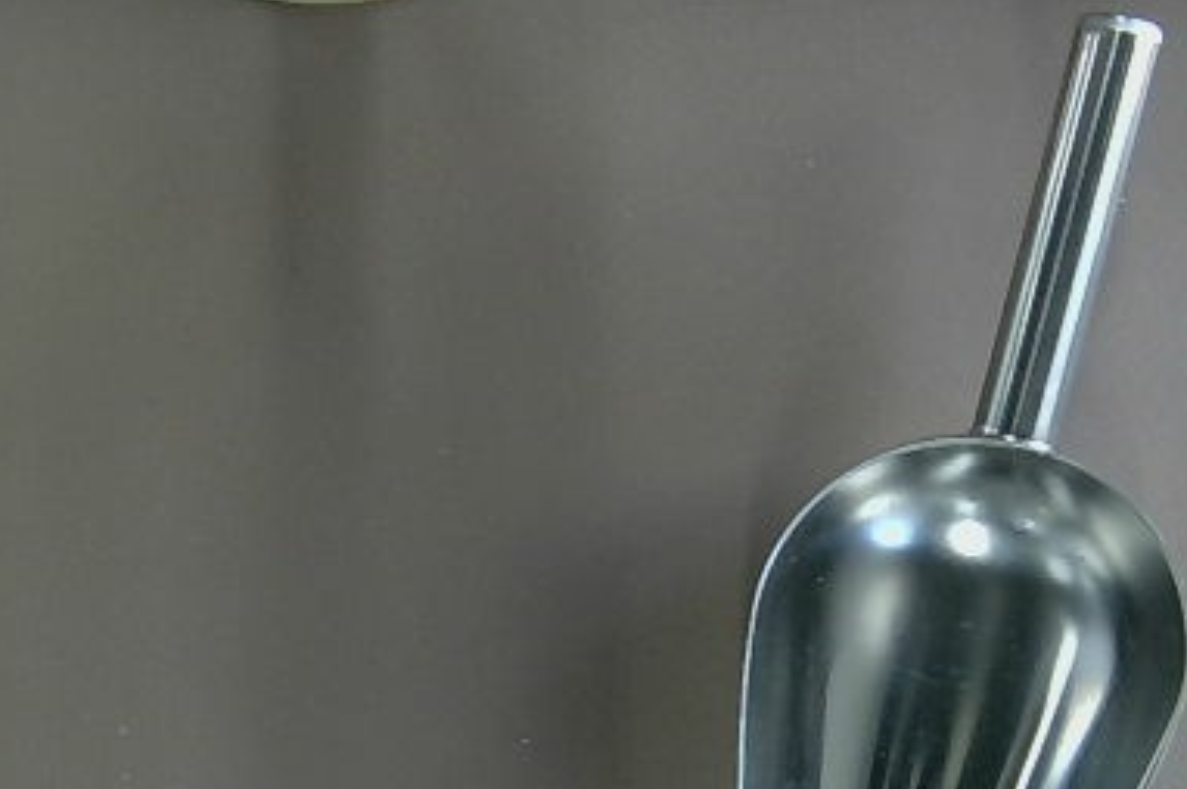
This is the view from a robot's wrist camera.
Find the true width of the shiny metal rod.

17 millimeters

Estimate the actual length of the shiny metal rod.
a. 92 millimeters
b. 64 millimeters

a

At what distance from the camera does the shiny metal rod appear?
a. 121 millimeters
b. 192 millimeters
c. 305 millimeters
d. 484 millimeters

c

